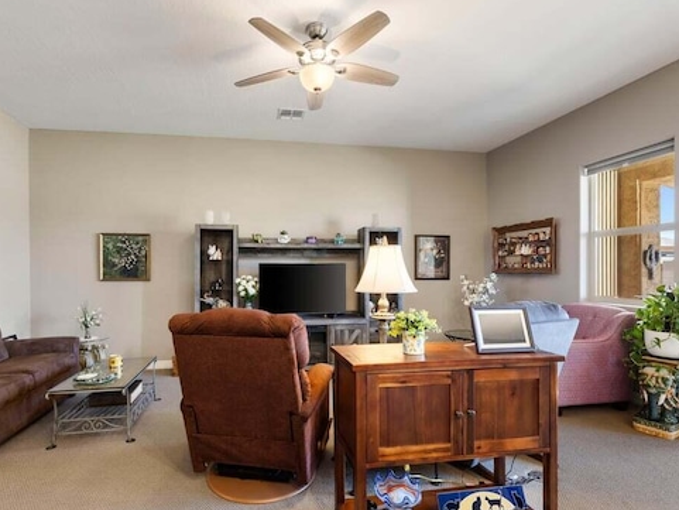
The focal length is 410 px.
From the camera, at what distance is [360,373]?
1.72m

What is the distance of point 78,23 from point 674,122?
4.78 metres

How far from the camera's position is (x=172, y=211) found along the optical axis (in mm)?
5108

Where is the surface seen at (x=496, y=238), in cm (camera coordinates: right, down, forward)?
(219, -24, 598)

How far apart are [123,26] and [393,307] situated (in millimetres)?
4281

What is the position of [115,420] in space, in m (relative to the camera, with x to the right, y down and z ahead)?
(-1.91, 1.40, 3.27)

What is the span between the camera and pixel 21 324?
14.7 feet

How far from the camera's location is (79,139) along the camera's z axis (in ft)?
15.9

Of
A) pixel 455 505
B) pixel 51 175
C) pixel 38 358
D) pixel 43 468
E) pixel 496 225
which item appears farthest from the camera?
pixel 496 225

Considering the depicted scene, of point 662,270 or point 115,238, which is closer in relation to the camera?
point 662,270

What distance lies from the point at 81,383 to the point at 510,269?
16.9 ft

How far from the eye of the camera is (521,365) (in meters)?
1.89

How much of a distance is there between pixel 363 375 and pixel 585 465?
2.05 metres

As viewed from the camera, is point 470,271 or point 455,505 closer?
point 455,505

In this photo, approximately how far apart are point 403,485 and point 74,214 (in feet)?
16.0

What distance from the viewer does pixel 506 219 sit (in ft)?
19.3

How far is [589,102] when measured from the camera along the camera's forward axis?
453cm

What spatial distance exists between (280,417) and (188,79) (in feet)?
9.98

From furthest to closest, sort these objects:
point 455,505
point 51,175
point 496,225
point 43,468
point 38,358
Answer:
point 496,225 → point 51,175 → point 38,358 → point 43,468 → point 455,505

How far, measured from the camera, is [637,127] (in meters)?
4.06

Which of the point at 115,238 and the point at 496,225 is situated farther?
the point at 496,225

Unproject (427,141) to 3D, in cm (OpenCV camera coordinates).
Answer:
(118, -155, 573)

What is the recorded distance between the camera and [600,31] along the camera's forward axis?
3.15 meters
